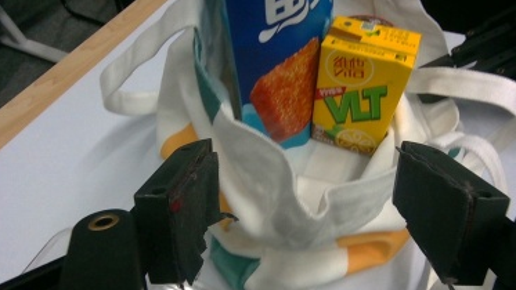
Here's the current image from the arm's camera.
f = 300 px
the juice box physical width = 6.1 centimetres
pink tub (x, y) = not in this picture
